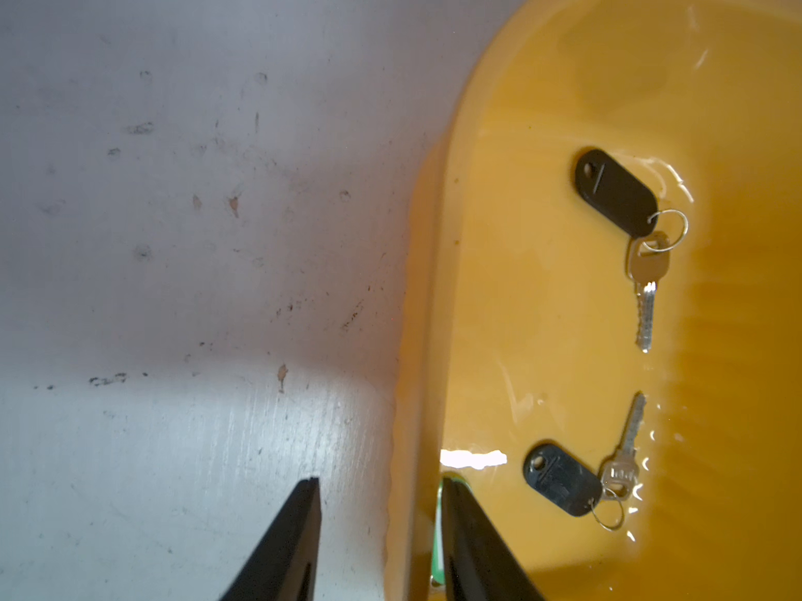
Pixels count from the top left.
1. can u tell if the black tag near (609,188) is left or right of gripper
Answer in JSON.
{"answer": "right"}
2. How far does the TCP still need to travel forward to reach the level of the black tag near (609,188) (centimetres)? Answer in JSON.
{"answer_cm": 8.6}
